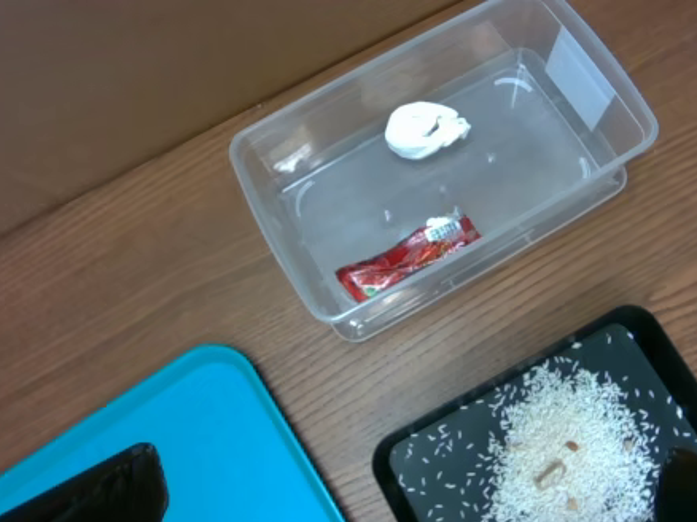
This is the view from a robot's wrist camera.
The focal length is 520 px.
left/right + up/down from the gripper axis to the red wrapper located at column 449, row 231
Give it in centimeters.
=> right by 3.7 centimetres, down by 8.7 centimetres
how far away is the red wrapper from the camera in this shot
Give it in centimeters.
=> approx. 49.1 centimetres
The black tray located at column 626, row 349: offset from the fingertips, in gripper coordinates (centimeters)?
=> right by 19.7 centimetres, down by 17.8 centimetres, forward by 33.2 centimetres
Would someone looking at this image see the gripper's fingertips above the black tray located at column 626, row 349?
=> no
